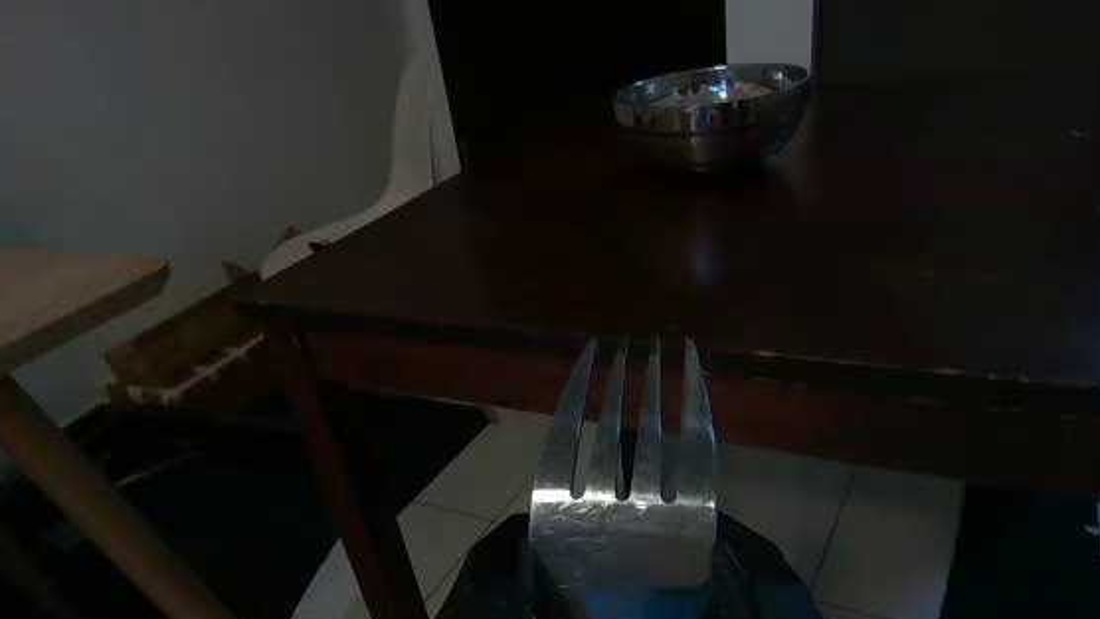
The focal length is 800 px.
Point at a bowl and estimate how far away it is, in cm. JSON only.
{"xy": [713, 111], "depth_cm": 62.5}
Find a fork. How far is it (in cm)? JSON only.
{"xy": [622, 540], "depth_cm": 9.8}
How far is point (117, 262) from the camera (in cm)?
65.2
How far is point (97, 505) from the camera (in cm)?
75.5
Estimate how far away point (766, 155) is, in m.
0.676
